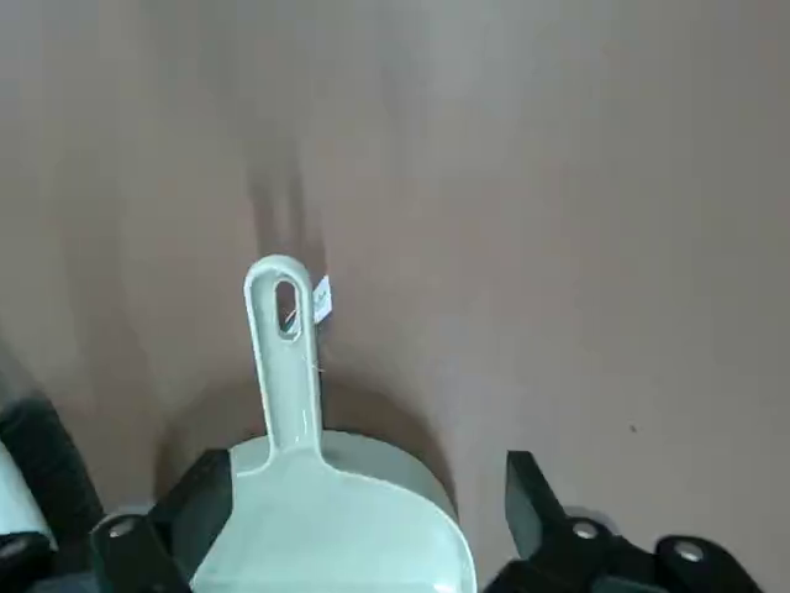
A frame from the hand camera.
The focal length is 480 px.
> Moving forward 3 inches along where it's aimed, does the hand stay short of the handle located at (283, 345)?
yep
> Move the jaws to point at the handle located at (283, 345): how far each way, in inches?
left 2 inches and up 1 inch
